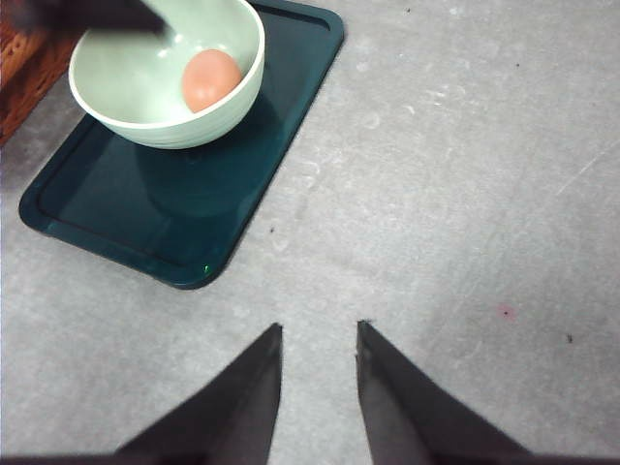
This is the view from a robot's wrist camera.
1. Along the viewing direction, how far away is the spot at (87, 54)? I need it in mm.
305 millimeters
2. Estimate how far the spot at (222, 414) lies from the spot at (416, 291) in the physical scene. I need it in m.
0.215 meters
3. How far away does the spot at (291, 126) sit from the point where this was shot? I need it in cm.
33.3 centimeters
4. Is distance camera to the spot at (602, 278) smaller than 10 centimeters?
nope
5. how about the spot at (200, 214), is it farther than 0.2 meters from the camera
yep
